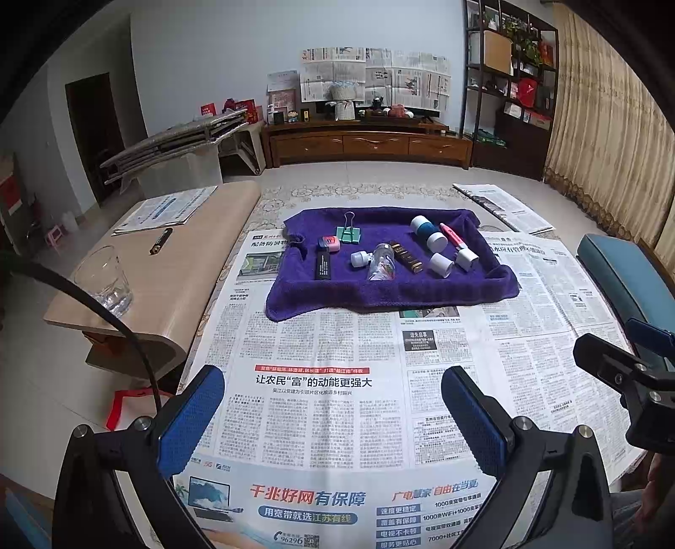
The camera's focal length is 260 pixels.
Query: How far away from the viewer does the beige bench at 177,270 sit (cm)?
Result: Close to 37 cm.
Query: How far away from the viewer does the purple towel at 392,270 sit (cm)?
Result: Close to 37 cm.
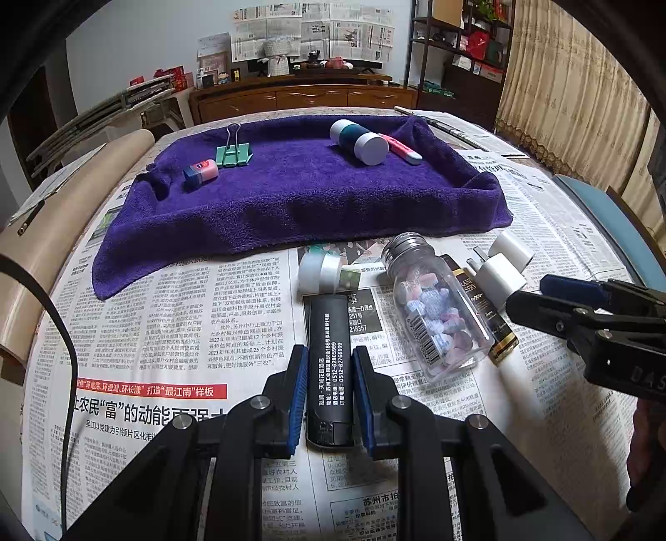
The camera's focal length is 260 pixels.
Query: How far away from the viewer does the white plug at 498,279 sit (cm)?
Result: Close to 13 cm.
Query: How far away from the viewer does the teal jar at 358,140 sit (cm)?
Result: Close to 23 cm.
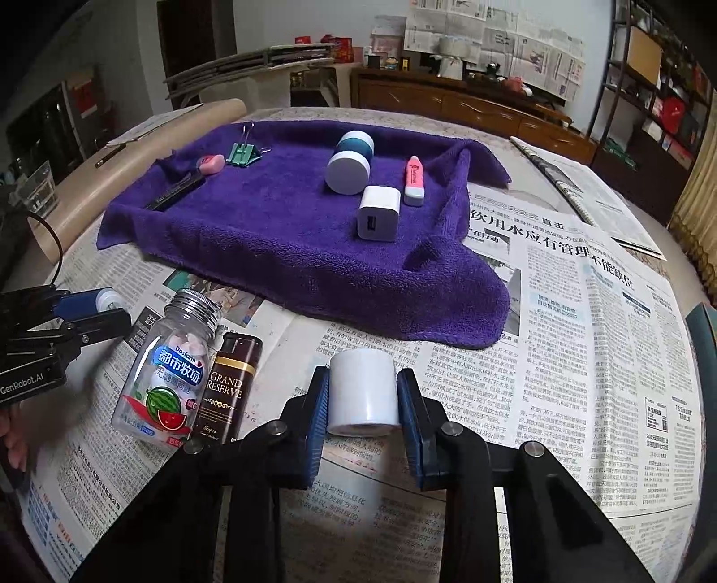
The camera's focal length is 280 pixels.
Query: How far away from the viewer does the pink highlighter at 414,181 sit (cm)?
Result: Close to 21 cm.
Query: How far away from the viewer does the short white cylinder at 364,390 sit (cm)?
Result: Close to 10 cm.
